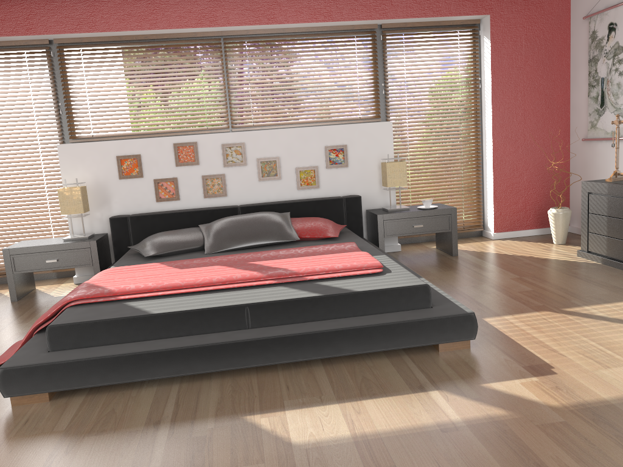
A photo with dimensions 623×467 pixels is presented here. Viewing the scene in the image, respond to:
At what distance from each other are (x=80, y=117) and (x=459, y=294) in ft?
11.6

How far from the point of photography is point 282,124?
505 centimetres

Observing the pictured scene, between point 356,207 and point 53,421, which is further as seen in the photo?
point 356,207

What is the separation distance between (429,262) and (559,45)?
2.49 meters

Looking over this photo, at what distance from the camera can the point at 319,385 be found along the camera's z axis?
2.37 meters

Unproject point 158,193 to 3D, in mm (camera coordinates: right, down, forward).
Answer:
(-1328, -346, 4682)

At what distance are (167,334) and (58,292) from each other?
2.35m

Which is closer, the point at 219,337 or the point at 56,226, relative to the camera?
the point at 219,337

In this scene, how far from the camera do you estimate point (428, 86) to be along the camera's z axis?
517 centimetres

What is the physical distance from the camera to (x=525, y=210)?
17.4 feet

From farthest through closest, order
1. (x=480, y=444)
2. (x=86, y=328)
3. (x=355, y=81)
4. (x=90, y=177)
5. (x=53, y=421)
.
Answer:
(x=355, y=81)
(x=90, y=177)
(x=86, y=328)
(x=53, y=421)
(x=480, y=444)

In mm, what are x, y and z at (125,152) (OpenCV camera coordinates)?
(-1591, -688, 4603)

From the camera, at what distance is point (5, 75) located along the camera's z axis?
4641 millimetres

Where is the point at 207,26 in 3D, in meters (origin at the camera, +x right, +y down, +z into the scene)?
(-0.89, -1.78, 4.63)

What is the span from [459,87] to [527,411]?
152 inches

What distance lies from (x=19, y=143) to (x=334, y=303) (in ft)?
11.8

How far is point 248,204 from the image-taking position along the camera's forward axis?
4.81 metres

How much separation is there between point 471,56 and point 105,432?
183 inches

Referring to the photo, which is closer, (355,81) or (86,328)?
(86,328)

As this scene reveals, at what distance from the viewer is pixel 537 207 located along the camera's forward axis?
17.4 ft

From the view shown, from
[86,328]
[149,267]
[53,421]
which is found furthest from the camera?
[149,267]

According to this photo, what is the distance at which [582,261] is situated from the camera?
4.19 m

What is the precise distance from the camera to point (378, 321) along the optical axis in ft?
8.46
